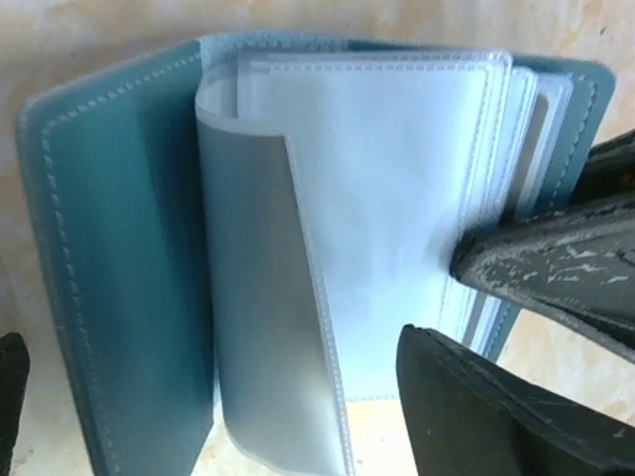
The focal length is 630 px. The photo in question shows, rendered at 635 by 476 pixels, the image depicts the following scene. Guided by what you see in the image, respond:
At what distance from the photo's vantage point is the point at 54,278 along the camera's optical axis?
0.299 ft

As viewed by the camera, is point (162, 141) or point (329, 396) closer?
point (162, 141)

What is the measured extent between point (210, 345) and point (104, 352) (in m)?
0.061

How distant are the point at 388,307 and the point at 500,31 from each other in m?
0.129

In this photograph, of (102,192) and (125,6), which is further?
(125,6)

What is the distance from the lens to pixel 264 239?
0.128 metres

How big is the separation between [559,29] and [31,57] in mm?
212

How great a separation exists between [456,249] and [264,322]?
0.054 m

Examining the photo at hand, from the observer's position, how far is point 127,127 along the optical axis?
0.357ft

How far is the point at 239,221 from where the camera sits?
0.423 feet

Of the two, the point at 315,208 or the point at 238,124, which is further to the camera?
the point at 315,208

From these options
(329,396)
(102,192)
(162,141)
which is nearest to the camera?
(102,192)

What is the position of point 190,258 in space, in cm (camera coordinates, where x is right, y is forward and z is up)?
(-3.0, 14.6, -0.5)

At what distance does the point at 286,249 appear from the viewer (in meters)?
0.128

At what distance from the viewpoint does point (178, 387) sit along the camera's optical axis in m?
0.142

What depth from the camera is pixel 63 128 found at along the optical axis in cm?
8.9

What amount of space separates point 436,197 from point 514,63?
0.111 ft

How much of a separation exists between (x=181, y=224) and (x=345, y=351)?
0.196ft

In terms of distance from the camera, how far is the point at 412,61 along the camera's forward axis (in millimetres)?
139

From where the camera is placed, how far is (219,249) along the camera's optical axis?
0.138 metres

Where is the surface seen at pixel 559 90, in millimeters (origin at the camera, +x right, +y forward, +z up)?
(53, 150, 32)

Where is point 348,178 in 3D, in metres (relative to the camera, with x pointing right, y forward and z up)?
(0.007, 0.147, 0.014)

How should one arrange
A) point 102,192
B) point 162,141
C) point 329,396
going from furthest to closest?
1. point 329,396
2. point 162,141
3. point 102,192
